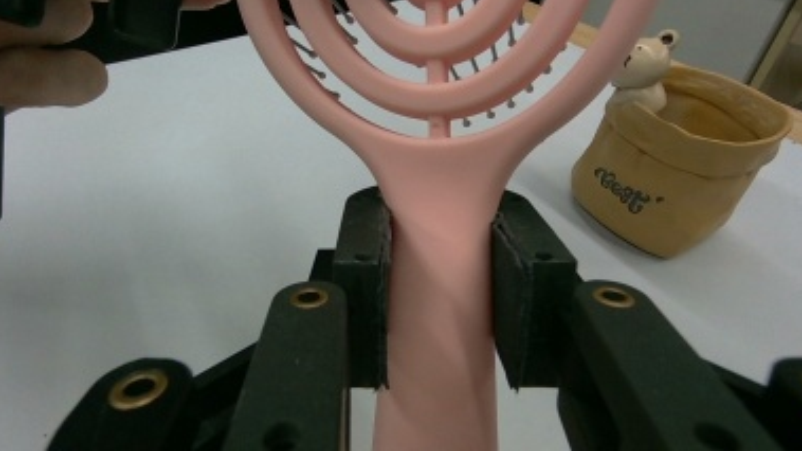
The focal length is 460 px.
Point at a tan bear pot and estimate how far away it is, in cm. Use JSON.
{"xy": [669, 164], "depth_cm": 21.5}
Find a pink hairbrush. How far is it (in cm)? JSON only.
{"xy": [441, 172], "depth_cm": 7.8}
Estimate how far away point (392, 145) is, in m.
0.078
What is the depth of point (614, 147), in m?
0.238
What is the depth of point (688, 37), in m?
1.279
